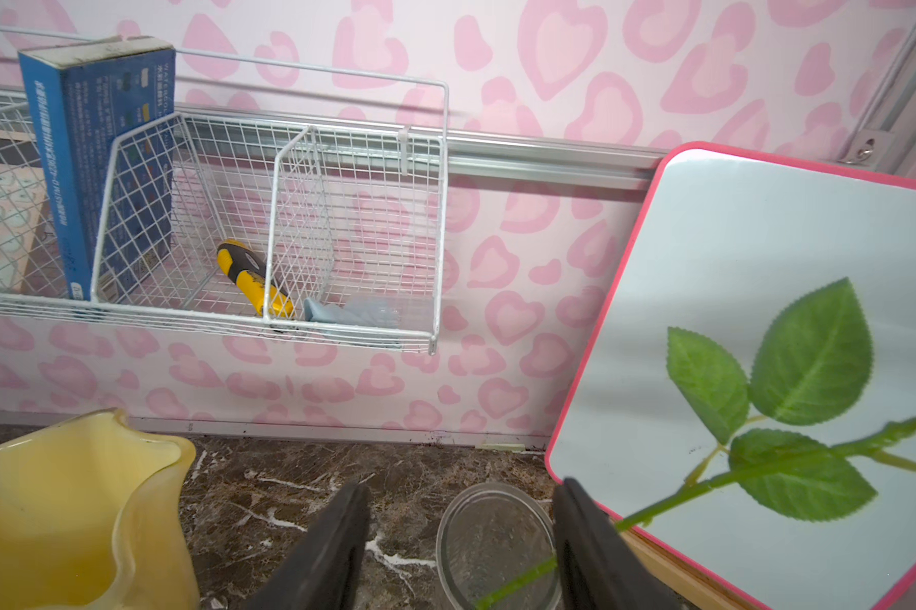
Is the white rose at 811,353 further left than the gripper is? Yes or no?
No.

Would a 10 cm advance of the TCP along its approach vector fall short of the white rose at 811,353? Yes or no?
No.

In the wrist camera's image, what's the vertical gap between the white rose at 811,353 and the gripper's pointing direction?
0.9 cm up.

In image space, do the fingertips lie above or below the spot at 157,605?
Above.

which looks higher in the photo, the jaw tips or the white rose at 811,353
The white rose at 811,353.

